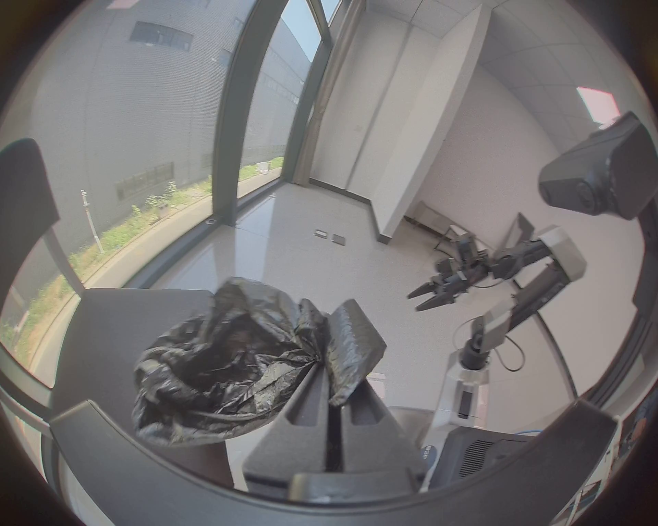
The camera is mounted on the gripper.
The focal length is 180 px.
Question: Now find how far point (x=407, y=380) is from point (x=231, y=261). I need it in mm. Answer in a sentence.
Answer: The distance from point (x=231, y=261) to point (x=407, y=380) is 1176 mm.

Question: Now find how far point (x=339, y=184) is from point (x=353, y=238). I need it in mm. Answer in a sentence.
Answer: The distance from point (x=353, y=238) to point (x=339, y=184) is 1390 mm.

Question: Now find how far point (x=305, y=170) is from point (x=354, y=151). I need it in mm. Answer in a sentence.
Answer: The distance from point (x=354, y=151) to point (x=305, y=170) is 791 mm.

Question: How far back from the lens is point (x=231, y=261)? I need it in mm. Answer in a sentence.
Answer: From where the picture was taken, point (x=231, y=261) is about 984 mm away.

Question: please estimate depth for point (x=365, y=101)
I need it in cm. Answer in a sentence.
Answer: Measured from the camera, point (x=365, y=101) is 188.7 cm away.

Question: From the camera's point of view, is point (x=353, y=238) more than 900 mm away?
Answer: yes

